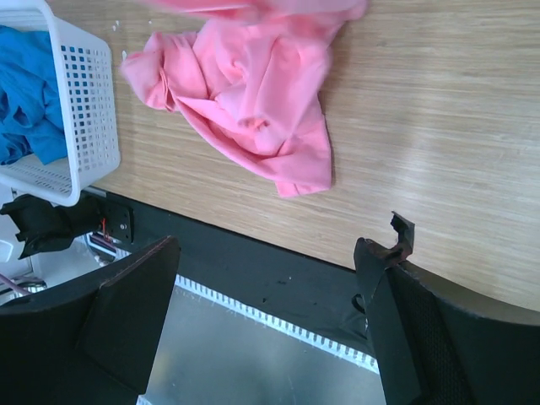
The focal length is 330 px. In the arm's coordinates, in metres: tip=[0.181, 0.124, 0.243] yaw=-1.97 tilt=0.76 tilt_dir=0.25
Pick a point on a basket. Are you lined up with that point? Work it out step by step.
Basket: at (81, 55)
Spot straight below the gripper: (380, 164)
Offset right in the picture ≈ -0.376 m
Offset up in the picture ≈ 0.118 m
Picture right, in the arm's axes = (cos(yaw), sin(yaw)) = (cos(-1.97), sin(-1.97)) = (-0.389, -0.921)
Picture up, in the arm's axes = (-sin(yaw), cos(yaw)) = (0.921, -0.389)
Move = offset right * picture right + offset up * picture up = -0.376 * (-0.389, -0.921) + 0.118 * (0.921, -0.389) = (0.255, 0.300) m
Target = tip + move = (0.181, 0.124) + (0.255, 0.300) = (0.436, 0.424) m
Length of the move = sqrt(0.255^2 + 0.300^2) = 0.394 m
Lined up (within 0.02 m)? 0.394 >= 0.02, so no
